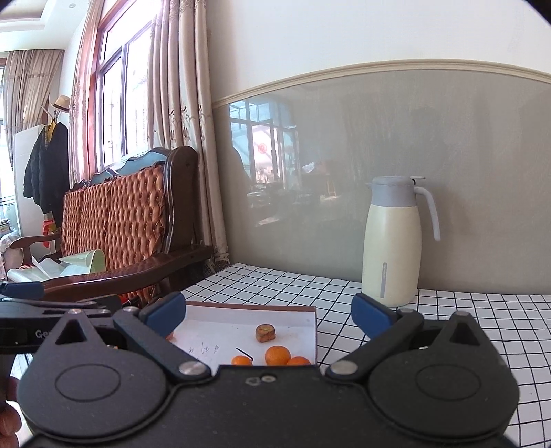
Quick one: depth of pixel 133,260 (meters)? 0.805
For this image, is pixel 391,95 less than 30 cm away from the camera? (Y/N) N.
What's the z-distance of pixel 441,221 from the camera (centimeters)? 50.5
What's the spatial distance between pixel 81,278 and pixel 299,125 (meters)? 0.683
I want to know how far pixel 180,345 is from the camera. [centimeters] 41.1
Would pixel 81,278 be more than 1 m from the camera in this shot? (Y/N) N.
